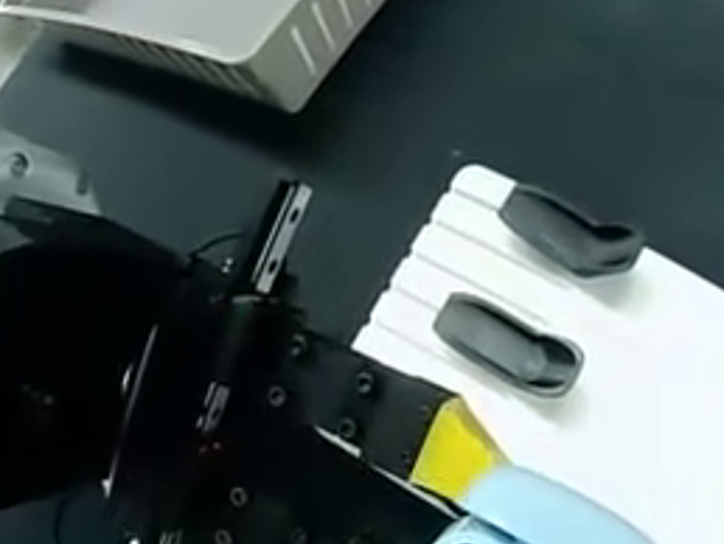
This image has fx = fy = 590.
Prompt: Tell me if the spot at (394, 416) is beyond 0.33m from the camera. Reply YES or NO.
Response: NO

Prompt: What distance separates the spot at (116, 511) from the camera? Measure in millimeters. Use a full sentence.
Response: From where the picture was taken, the spot at (116, 511) is about 155mm away.

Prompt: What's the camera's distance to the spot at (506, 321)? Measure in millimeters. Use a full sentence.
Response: The distance from the camera to the spot at (506, 321) is 251mm.

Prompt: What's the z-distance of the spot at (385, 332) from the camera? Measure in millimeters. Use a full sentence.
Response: Looking through the camera, the spot at (385, 332) is about 293mm away.

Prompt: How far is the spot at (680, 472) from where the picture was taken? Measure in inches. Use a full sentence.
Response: The camera is separated from the spot at (680, 472) by 9.0in.

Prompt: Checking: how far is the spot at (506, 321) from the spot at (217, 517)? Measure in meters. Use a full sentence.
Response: A straight line from the spot at (506, 321) to the spot at (217, 517) would be 0.152m long.

